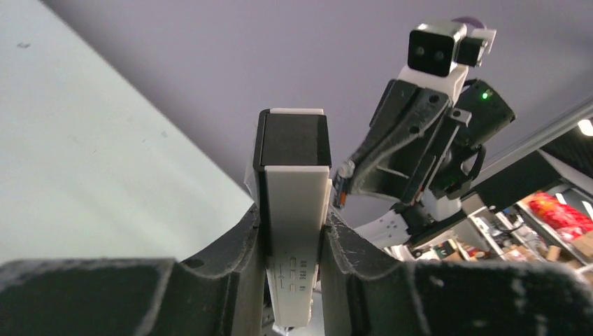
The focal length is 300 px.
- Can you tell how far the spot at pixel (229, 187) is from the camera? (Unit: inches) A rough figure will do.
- About 30 inches from the camera.
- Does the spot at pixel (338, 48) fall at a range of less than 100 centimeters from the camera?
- Yes.
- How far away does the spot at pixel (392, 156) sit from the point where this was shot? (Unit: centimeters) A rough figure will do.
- Its depth is about 26 centimeters.
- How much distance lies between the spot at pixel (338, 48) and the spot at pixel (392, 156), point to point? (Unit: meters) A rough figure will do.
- Roughly 0.51 meters in a straight line.
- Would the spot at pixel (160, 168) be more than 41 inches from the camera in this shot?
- No.
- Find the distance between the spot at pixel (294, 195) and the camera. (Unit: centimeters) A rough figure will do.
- Roughly 9 centimeters from the viewpoint.
